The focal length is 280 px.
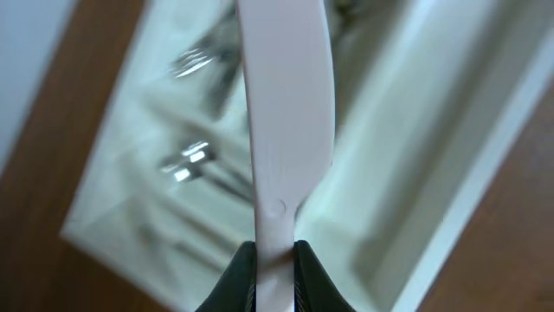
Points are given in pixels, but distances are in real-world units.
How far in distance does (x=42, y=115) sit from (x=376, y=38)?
16.56 inches

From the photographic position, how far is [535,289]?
242 millimetres

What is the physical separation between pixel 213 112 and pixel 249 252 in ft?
0.80

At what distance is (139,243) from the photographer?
306 millimetres

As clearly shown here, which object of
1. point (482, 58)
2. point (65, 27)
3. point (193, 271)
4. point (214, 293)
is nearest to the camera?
point (214, 293)

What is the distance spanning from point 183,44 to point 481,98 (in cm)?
29.0

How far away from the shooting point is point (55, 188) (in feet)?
1.20

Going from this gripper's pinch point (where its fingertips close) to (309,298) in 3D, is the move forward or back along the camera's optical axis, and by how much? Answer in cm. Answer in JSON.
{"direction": "back", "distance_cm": 3.6}

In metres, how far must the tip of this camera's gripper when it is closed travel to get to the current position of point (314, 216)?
0.19

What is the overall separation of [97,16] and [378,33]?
33.3 centimetres

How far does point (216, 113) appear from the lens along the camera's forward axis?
0.30 metres

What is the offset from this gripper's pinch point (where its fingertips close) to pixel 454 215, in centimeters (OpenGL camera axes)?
(13.3, -1.0, -11.3)

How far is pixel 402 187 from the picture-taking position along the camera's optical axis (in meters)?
0.26

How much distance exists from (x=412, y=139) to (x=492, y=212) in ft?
0.31

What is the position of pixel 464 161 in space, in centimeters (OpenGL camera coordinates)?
(14.4, -0.4, -21.5)

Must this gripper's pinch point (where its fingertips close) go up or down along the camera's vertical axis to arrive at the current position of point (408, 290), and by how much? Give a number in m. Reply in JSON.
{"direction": "down", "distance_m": 0.071}

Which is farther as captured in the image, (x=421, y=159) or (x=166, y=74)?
(x=166, y=74)

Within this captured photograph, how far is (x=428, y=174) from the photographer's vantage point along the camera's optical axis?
0.24 metres

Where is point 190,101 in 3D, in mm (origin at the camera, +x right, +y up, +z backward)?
(-96, 60, -306)

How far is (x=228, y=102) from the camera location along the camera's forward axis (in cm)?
26.3

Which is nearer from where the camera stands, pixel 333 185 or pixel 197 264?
pixel 333 185

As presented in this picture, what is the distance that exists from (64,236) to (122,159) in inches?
6.53

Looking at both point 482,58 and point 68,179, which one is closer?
point 482,58

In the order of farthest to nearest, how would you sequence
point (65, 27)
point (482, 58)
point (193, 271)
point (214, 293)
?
1. point (65, 27)
2. point (193, 271)
3. point (482, 58)
4. point (214, 293)

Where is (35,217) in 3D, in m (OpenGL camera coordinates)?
(-0.326, -0.081, -0.375)

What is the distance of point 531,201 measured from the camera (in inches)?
9.49

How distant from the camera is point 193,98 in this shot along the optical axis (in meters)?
0.31
